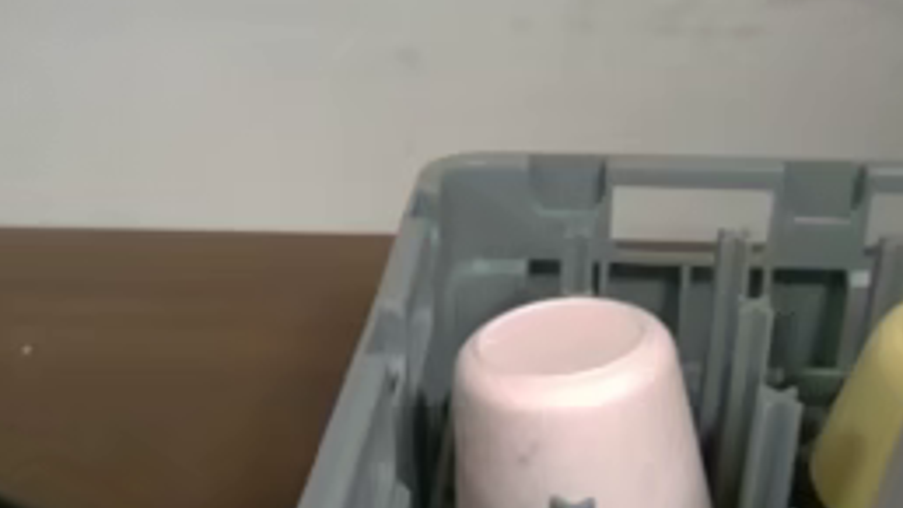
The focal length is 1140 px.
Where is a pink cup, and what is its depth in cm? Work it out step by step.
Location: (575, 422)
Edge pixels: (459, 497), (697, 458)
Size in pixels = sqrt((697 - 459)**2 + (497 - 458)**2) = 241 px
True size ~ 6.2 cm
Depth = focal length * true size / size in pixels = 1140 * 6.2 / 241 = 29.3 cm
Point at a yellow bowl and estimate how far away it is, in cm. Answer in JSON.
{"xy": [838, 457], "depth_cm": 32.7}
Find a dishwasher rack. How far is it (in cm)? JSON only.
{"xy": [467, 261], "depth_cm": 45.2}
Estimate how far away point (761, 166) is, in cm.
42.8
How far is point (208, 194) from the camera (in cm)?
63.4
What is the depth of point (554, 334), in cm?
29.7
